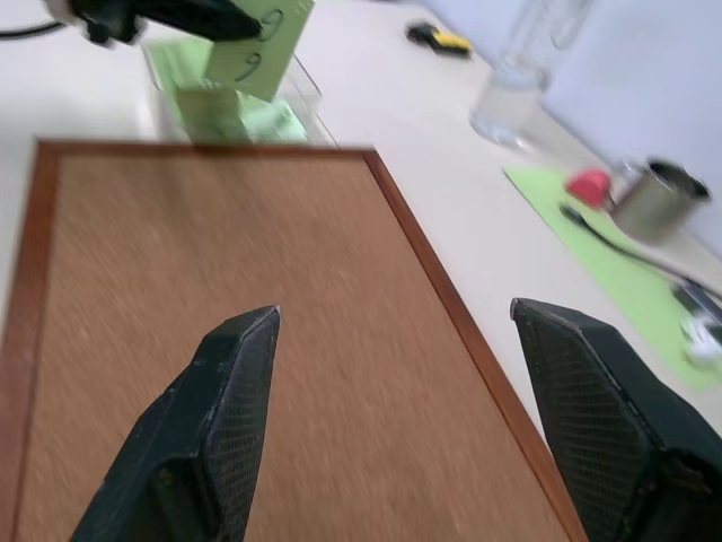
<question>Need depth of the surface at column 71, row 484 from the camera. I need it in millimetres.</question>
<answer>The camera is 197 millimetres from the surface at column 71, row 484.</answer>
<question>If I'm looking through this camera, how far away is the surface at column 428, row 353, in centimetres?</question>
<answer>Somewhere near 30.3 centimetres.</answer>
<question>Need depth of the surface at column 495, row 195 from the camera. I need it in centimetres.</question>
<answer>Its depth is about 48.4 centimetres.</answer>
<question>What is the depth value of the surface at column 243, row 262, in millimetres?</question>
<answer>I'd estimate 312 millimetres.</answer>
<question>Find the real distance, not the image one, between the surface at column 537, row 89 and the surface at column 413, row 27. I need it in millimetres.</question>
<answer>Close to 300 millimetres.</answer>
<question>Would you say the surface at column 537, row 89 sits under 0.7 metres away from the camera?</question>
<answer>Yes</answer>
